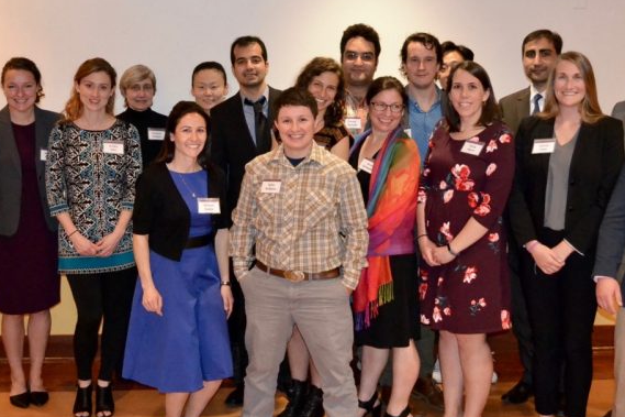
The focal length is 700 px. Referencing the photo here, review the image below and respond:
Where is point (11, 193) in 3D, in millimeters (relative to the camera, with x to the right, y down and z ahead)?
(-1504, -77, 3483)

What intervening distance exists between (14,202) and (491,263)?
2.32 metres

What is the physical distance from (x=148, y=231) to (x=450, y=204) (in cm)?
130

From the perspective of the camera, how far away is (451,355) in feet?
10.5

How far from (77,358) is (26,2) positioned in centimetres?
231

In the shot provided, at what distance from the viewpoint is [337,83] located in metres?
3.34

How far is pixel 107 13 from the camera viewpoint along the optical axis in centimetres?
443

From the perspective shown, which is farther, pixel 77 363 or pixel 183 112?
pixel 77 363

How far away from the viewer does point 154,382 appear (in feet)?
9.94

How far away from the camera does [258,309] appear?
2.91 metres

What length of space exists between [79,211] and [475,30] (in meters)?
2.85

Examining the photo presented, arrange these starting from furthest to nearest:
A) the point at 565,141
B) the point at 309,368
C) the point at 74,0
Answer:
the point at 74,0 > the point at 309,368 > the point at 565,141

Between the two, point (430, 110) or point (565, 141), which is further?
point (430, 110)

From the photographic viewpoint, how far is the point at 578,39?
4737 millimetres

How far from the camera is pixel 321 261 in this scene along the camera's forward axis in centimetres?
281

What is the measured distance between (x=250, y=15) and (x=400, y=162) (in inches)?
79.5

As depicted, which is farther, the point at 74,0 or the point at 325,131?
the point at 74,0

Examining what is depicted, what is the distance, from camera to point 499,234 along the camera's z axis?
9.77ft

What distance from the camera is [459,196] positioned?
2.95 m

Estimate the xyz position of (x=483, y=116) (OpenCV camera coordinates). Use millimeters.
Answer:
(733, -395, 2987)

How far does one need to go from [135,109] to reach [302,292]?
169cm

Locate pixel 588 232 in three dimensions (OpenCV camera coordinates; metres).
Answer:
(1.11, 0.10, 2.83)

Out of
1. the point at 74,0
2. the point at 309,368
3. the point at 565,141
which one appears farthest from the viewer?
the point at 74,0
